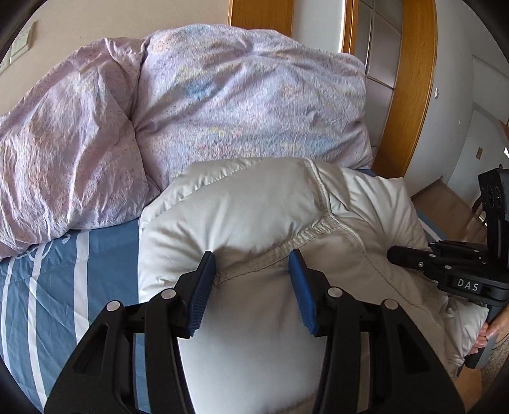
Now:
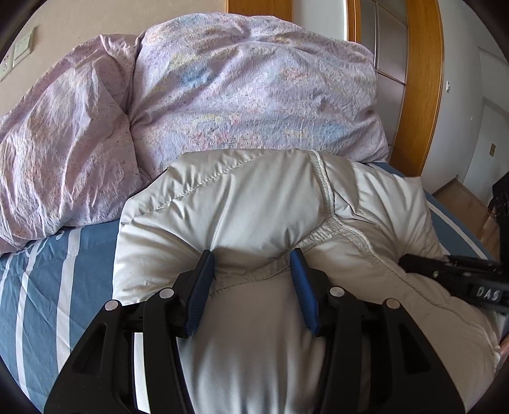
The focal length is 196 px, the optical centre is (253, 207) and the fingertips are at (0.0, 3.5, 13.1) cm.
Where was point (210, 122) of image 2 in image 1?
[214, 135]
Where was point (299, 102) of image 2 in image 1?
[294, 118]
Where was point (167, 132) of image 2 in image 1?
[173, 142]
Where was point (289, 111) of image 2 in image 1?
[285, 127]
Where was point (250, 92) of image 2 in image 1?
[250, 107]
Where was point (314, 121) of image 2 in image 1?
[306, 135]
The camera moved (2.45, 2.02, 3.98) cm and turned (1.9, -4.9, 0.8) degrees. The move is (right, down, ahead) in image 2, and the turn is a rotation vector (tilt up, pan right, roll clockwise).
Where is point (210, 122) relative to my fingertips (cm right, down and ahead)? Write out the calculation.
In image 1: (214, 135)
Lens distortion: too large to triangulate
Depth by eye ≈ 26.6 cm
Right of the camera ≈ -6.4 cm
Down from the camera ≈ -12.5 cm
Offset = (right, down, depth) − fingertips = (-6.4, -12.5, 26.6) − (0.0, 3.5, 13.1) = (-6.4, -16.0, 13.5) cm
Would closing now pinch that exact spot? no
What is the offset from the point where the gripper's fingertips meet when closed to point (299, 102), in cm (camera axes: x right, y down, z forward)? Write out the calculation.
In image 1: (294, 118)
Lens distortion: too large to triangulate
Depth by eye ≈ 28.3 cm
Right of the camera ≈ 7.4 cm
Down from the camera ≈ -17.2 cm
Offset = (right, down, depth) − fingertips = (7.4, -17.2, 28.3) − (0.0, 3.5, 13.1) = (7.4, -20.7, 15.2) cm
Would closing now pinch that exact spot? no
